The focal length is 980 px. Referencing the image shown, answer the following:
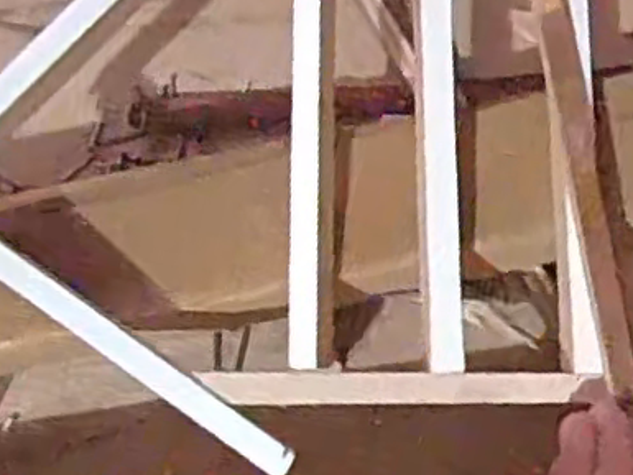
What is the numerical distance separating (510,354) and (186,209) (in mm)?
135

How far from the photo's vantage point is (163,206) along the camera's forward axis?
32.3 centimetres

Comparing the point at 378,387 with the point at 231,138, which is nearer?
the point at 378,387

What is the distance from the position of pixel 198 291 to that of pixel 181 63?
0.442ft

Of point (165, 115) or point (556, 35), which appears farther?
point (165, 115)

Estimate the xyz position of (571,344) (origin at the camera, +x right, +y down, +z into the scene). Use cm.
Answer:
(8.1, 3.4, 30.8)

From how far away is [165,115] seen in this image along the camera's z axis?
0.41 meters

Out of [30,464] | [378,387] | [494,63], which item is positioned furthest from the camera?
[494,63]

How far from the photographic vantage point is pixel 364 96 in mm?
397

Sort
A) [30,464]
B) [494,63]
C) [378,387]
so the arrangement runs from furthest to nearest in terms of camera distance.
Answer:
1. [494,63]
2. [30,464]
3. [378,387]

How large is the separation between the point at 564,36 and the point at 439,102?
1.77 inches

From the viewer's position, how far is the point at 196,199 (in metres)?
0.32

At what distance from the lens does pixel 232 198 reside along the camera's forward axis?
0.32m

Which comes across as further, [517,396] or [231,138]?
[231,138]

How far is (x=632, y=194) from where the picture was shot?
333 mm

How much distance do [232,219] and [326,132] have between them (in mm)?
41

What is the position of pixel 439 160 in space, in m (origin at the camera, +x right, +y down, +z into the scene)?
(0.040, -0.025, 0.313)

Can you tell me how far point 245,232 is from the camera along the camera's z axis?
1.047ft

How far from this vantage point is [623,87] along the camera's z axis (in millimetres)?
342

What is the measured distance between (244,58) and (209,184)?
104 millimetres

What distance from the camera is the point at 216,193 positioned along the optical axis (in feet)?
1.06

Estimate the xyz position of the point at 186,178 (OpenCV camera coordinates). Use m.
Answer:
(-0.042, -0.019, 0.328)

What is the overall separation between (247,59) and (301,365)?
0.16 m
